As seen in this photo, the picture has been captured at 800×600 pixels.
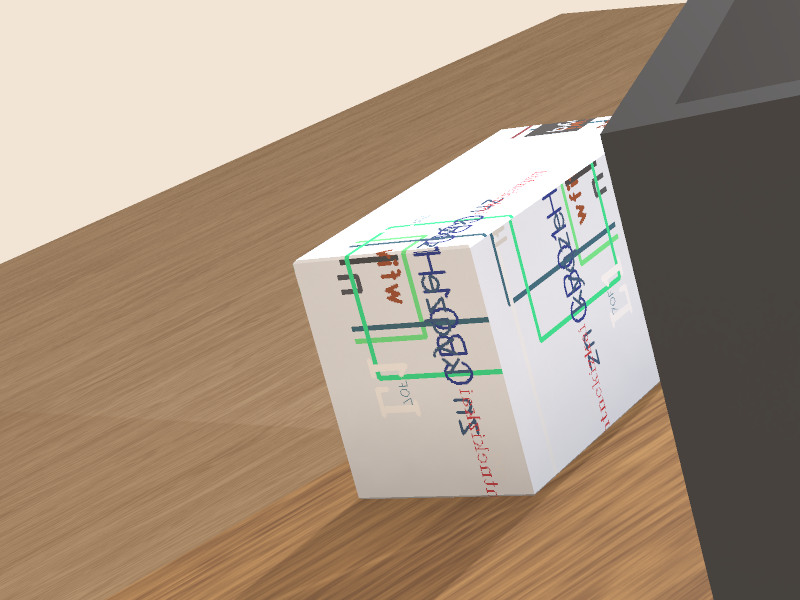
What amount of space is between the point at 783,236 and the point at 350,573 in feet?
1.17

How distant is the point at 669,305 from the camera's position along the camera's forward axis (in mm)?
343

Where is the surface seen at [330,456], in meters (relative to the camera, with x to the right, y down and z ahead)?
(-0.108, 0.243, 3.754)

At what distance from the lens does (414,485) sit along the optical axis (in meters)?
0.71

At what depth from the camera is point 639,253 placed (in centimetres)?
34.1

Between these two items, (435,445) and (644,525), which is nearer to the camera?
(644,525)

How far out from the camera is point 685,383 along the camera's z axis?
346 millimetres

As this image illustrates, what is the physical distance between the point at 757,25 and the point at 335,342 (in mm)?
303

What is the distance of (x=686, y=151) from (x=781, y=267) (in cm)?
2.1

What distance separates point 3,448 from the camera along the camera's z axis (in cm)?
426.0

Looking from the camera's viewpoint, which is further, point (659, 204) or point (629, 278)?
point (629, 278)

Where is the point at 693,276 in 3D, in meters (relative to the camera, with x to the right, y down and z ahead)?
(0.041, -0.003, 0.340)

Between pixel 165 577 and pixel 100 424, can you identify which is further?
pixel 100 424

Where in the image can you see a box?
[482,320]

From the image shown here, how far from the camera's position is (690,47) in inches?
14.89

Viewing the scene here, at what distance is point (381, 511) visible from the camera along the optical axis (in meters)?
0.71

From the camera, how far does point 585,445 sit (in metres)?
0.72

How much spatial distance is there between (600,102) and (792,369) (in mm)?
5413
